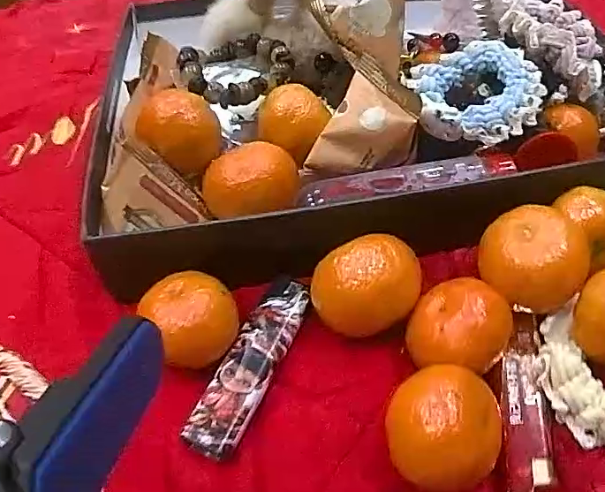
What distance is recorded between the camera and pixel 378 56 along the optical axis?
24.2 cm

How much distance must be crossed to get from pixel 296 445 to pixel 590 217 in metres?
0.144

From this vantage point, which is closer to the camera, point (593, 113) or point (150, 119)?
point (150, 119)

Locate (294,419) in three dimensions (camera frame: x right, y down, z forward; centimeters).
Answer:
(-0.4, 6.0, 18.3)

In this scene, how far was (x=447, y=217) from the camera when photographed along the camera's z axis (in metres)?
0.214

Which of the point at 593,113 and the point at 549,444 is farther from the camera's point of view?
the point at 593,113

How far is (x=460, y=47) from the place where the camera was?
0.256 meters

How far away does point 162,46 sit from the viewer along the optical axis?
10.37 inches

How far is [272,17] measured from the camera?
0.908 feet

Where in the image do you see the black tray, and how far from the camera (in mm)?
[395, 223], 210 mm

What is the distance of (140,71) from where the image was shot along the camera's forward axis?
0.270 meters

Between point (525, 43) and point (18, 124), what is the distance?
11.70 inches

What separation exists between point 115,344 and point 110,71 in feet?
0.686

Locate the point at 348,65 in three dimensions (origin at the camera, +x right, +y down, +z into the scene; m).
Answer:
(0.022, -0.092, 0.265)

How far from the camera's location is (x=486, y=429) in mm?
150

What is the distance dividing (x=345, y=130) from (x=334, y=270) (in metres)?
0.061

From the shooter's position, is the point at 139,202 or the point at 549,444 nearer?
the point at 549,444

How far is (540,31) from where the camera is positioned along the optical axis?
0.766ft
